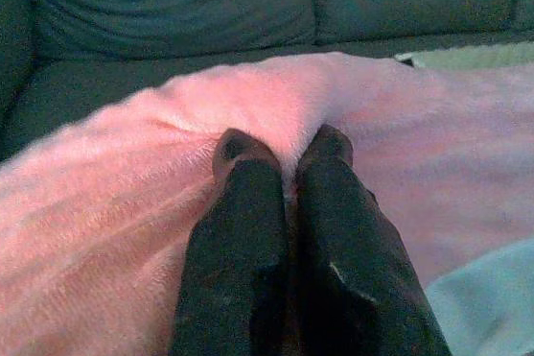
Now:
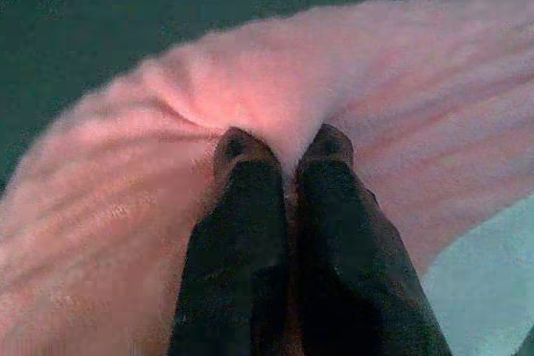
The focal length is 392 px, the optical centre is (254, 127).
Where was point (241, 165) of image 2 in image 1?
on the gripper
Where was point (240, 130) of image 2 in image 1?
moved
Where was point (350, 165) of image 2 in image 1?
on the gripper
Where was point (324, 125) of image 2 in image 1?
on the gripper
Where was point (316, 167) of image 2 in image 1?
on the gripper
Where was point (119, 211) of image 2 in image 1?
moved
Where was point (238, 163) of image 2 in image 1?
on the gripper
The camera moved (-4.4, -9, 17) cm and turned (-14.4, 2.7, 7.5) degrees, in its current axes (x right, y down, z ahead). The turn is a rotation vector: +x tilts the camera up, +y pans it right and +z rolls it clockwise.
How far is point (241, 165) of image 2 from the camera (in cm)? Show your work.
Match in image 1: it moves with the camera, so can't triangulate
Depth by eye ≈ 7.7 cm
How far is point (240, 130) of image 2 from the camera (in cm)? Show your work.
Match in image 1: it moved, so can't triangulate
Depth by eye ≈ 9.7 cm
